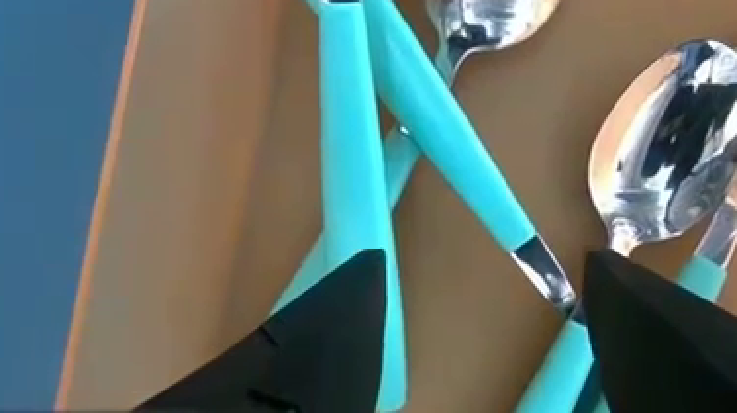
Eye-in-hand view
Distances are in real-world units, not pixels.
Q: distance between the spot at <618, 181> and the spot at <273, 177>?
They're about 10.0 cm apart.

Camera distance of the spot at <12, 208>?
Estimated at 20.7 cm.

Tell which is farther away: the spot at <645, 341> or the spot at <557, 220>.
It would be the spot at <557, 220>.

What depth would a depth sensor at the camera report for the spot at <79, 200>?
Estimated at 20.4 cm.

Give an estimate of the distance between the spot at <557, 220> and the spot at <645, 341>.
Around 10.4 cm.

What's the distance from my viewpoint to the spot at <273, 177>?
It's 19.6 cm away.

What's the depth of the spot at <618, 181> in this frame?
16.4 cm from the camera.

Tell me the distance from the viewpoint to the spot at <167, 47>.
Depth: 20.2 cm.

